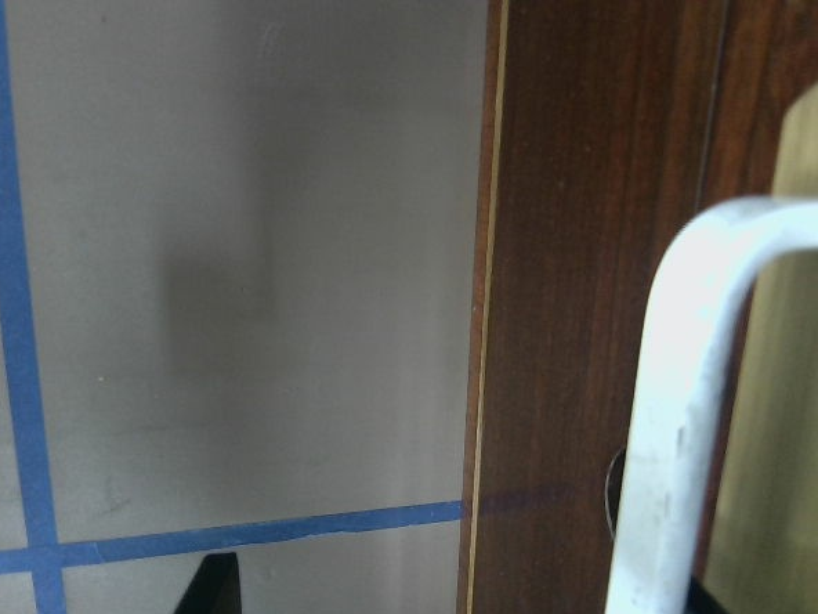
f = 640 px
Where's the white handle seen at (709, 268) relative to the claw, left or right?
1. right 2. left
1
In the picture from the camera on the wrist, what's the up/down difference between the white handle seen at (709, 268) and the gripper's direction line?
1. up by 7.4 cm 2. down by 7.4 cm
1
